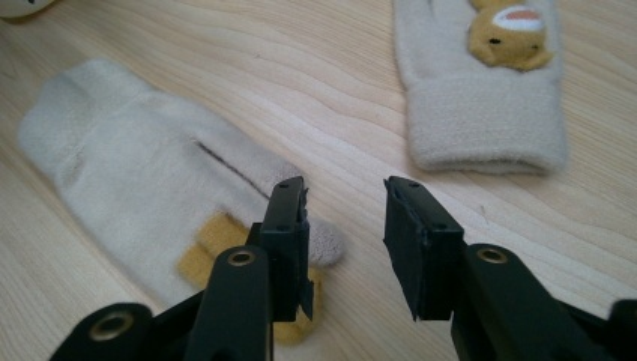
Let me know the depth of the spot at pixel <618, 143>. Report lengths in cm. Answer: 17.2 cm.
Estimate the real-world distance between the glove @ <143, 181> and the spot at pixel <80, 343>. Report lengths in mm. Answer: 118 mm.
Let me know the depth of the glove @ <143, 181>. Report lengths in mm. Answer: 156 mm.
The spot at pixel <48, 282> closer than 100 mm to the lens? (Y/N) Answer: N.
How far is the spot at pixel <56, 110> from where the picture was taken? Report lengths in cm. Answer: 18.3 cm.
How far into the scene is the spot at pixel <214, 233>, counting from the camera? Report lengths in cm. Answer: 14.8 cm.
